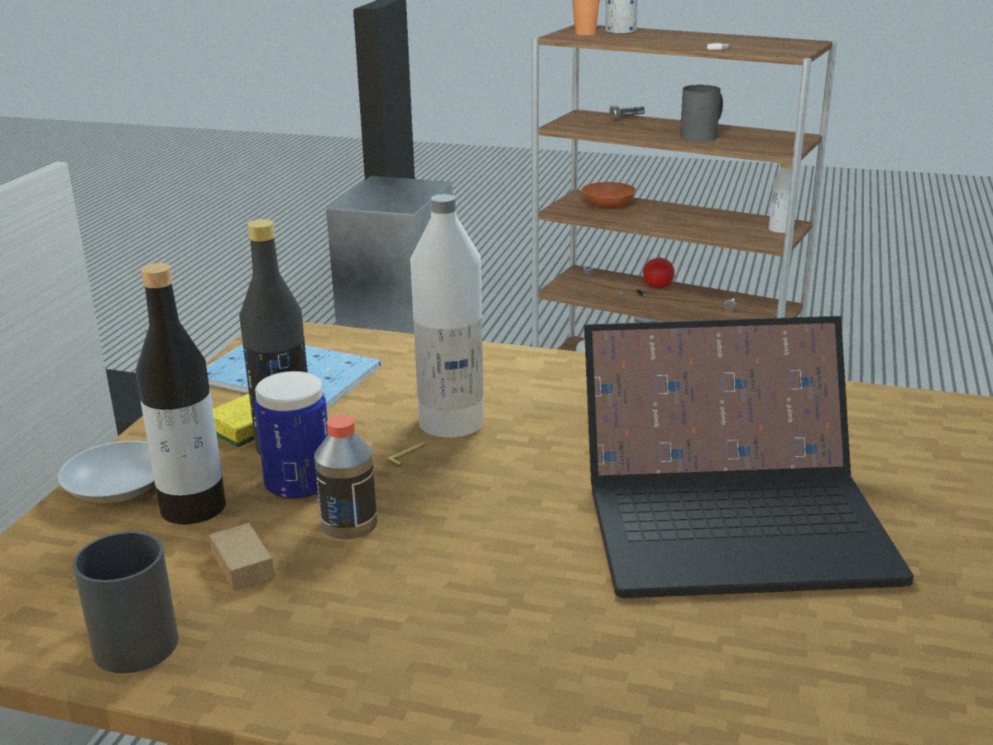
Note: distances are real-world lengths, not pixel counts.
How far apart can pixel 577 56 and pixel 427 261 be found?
1.593 meters

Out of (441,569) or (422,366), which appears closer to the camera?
(441,569)

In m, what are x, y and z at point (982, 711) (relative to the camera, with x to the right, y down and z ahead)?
(0.436, 0.304, 1.013)

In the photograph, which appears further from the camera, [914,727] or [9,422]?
[9,422]

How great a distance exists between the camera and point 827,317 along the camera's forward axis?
137.2 cm

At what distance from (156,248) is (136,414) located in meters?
1.953

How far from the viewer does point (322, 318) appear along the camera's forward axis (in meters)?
3.856

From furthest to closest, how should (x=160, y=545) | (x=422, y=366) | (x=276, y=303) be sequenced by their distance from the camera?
1. (x=422, y=366)
2. (x=276, y=303)
3. (x=160, y=545)

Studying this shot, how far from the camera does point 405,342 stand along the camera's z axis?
1.752 metres

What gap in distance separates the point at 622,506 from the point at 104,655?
577 millimetres

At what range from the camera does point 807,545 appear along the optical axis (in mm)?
1226

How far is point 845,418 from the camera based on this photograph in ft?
4.473

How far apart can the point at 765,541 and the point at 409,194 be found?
7.172ft

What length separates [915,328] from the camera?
3706 millimetres

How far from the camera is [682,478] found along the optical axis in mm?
1351

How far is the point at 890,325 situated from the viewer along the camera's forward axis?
372.7 cm

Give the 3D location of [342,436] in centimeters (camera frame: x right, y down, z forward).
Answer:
(-16.9, 7.0, 123.4)
